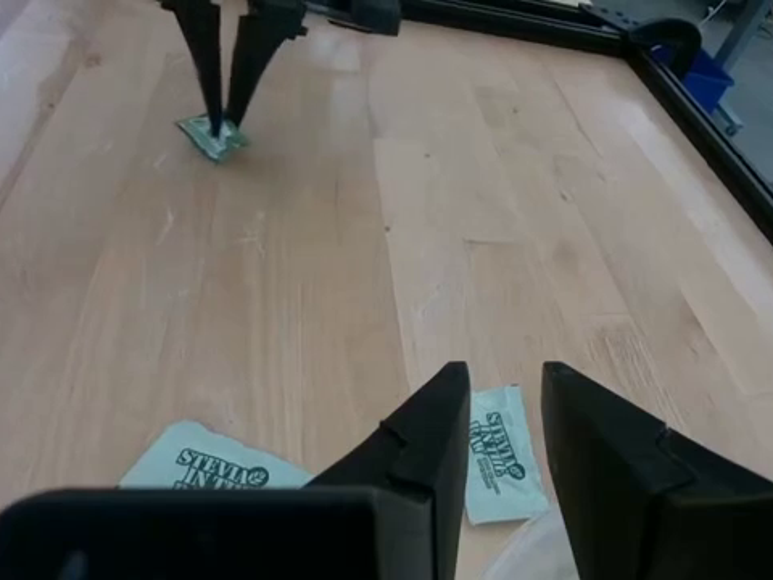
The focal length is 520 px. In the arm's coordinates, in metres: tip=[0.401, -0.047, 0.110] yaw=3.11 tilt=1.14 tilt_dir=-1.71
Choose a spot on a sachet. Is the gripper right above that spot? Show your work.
Sachet: pixel (211, 137)
Going straight down, the gripper lands at: (409, 561)
Offset right in the image ≈ -0.136 m
Offset up in the image ≈ 0.218 m
Image right, in the arm's axes = (cos(yaw), sin(yaw)) = (cos(3.11), sin(3.11)) = (-1.000, 0.032)
Image up, in the arm's axes = (-sin(yaw), cos(yaw)) = (-0.032, -1.000)
Move = offset right × image right + offset up × image up = -0.136 × (-1.000, 0.032) + 0.218 × (-0.032, -1.000) = (0.129, -0.222) m
New position = tip + move = (0.401, -0.047) + (0.129, -0.222) = (0.530, -0.269) m
Length of the move = √(0.129² + (-0.222)²) = 0.257 m
Lined up (within 0.02 m)? 0.257 ≥ 0.02, so no
